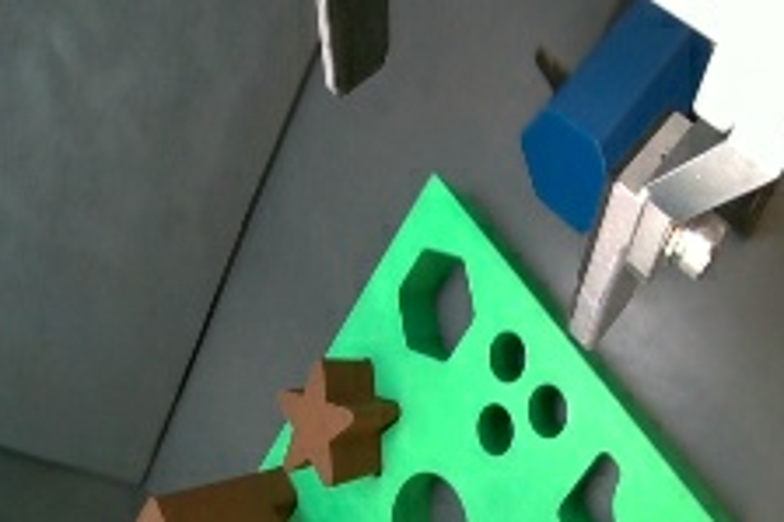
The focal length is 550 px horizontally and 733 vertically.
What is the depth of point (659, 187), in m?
0.096
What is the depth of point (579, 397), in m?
0.290
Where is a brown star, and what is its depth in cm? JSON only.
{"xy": [341, 422], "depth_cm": 30.0}
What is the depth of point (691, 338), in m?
0.312
